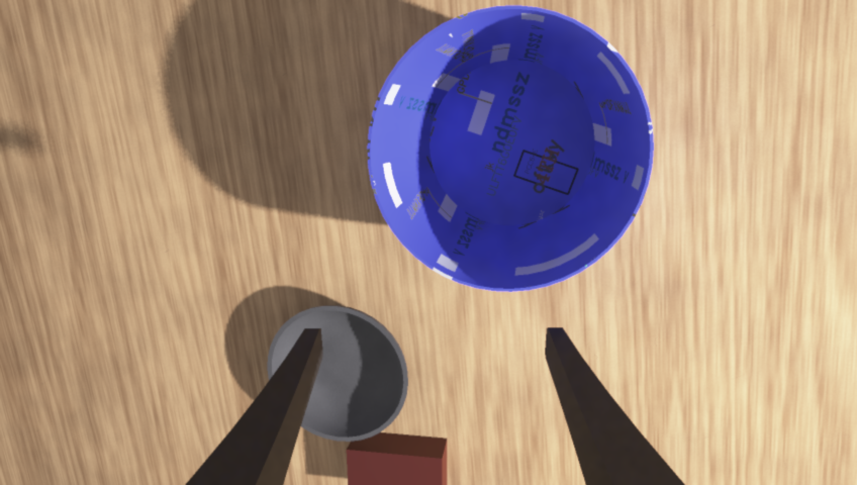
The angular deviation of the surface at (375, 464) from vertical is 90 deg.
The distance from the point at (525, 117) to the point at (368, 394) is 20.6 cm.
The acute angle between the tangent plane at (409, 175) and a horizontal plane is 76 deg.
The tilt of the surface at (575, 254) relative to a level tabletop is 87 deg.
